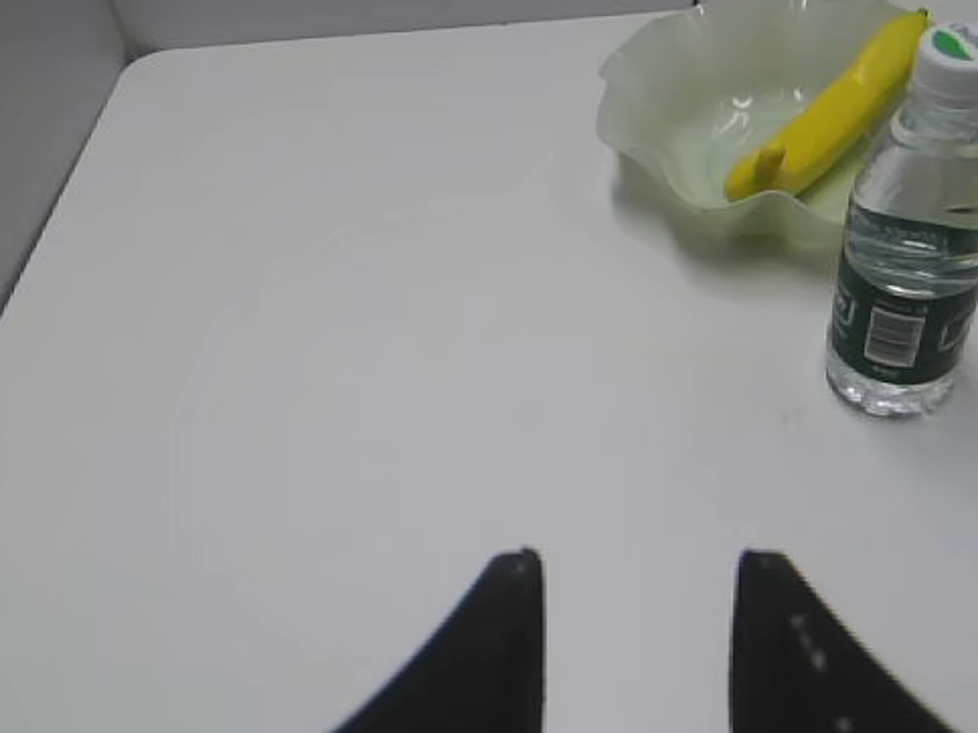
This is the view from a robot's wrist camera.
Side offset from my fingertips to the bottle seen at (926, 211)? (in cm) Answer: 11.0 centimeters to the right
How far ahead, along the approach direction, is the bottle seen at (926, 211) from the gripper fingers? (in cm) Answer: 25.9 centimeters
